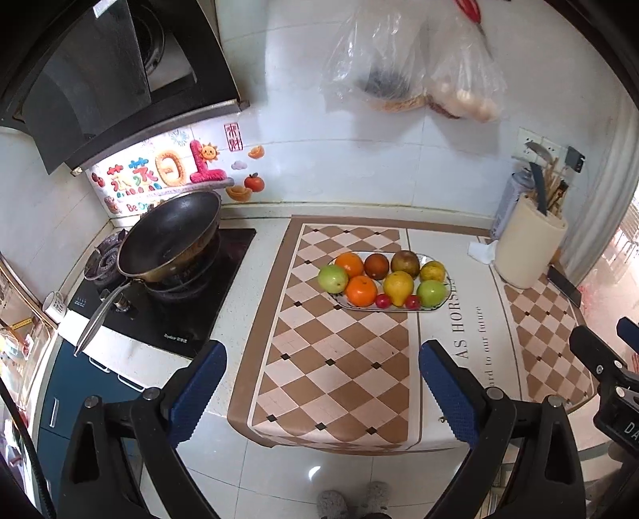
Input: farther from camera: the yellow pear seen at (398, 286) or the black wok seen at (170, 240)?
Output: black wok
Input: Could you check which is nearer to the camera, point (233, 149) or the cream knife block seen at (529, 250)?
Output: cream knife block seen at (529, 250)
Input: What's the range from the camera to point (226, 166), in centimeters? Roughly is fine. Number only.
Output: 61
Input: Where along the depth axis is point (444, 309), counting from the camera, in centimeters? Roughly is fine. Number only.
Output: 47
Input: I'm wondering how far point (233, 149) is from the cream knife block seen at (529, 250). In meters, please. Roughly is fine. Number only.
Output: 0.78
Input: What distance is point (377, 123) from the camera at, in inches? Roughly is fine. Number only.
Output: 19
